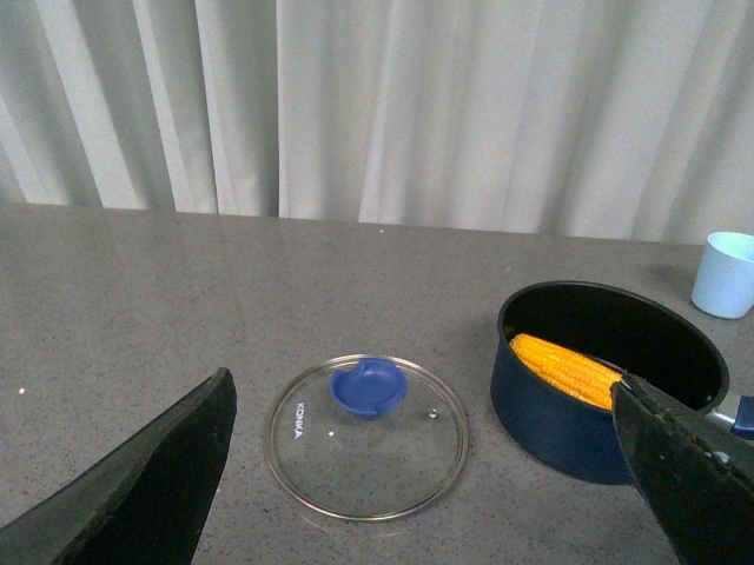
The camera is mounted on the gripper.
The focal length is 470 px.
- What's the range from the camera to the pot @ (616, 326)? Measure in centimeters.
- 44.2 cm.
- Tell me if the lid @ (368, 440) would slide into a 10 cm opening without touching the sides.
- No.
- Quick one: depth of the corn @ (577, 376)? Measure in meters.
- 0.369 m.
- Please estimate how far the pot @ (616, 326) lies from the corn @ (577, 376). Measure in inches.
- 4.2 in.
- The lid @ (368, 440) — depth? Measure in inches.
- 15.1 in.
